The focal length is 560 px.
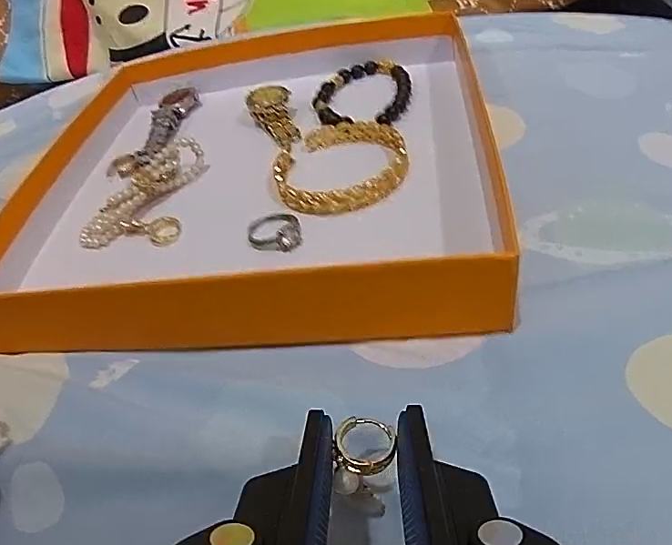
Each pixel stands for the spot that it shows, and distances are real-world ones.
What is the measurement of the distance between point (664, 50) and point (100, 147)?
1.122 feet

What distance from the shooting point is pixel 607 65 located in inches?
10.99

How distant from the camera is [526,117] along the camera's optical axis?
249 millimetres

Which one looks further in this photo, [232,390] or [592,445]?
[232,390]

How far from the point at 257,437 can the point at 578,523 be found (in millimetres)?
89

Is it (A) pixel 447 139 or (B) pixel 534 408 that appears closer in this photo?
(B) pixel 534 408

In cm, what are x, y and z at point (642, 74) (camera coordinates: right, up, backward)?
(16.9, 11.3, -26.8)

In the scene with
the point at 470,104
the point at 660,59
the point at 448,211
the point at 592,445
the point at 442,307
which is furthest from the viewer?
the point at 660,59

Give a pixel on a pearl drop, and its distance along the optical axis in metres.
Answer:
[358,460], 0.126 metres

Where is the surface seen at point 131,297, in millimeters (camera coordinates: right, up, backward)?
(-63, -7, -165)

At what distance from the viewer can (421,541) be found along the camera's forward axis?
7.8 cm

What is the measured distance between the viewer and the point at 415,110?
26.8 cm

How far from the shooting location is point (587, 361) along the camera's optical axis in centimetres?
15.0

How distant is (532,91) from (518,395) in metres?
0.18

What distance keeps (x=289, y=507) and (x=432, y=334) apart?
3.54 inches

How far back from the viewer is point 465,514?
0.08 metres

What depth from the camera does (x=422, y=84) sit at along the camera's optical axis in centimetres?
28.8

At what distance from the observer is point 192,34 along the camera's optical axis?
17.11 inches
